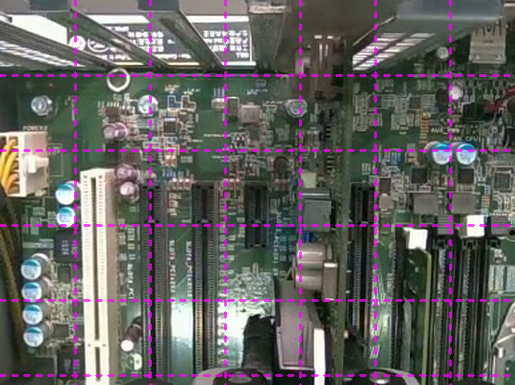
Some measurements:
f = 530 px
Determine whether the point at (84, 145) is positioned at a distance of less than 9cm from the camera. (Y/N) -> N
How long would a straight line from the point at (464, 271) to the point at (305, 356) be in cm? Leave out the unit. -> 11.8
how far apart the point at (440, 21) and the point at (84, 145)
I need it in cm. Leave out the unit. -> 15.2
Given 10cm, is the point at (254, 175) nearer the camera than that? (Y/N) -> N
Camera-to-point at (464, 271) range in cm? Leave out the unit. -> 21.0
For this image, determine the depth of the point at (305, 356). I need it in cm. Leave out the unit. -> 11.8
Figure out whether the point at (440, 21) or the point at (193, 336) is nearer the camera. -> point at (440, 21)
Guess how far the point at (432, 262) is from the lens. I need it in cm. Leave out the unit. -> 20.8
